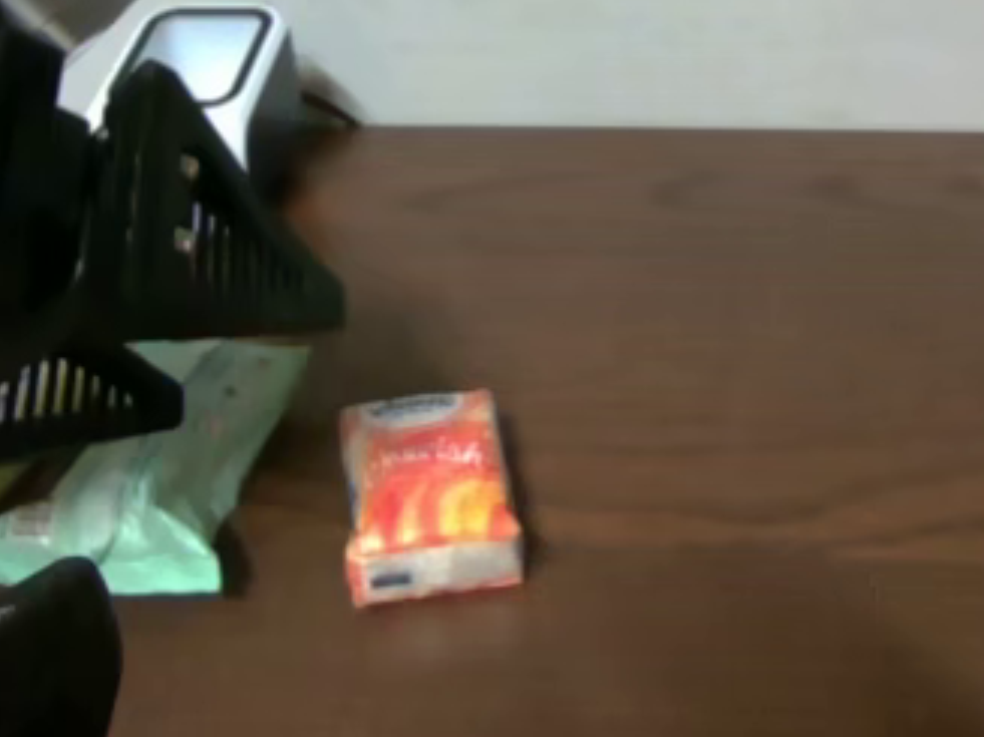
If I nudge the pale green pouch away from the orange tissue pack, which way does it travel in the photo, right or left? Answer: left
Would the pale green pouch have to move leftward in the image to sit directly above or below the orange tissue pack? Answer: no
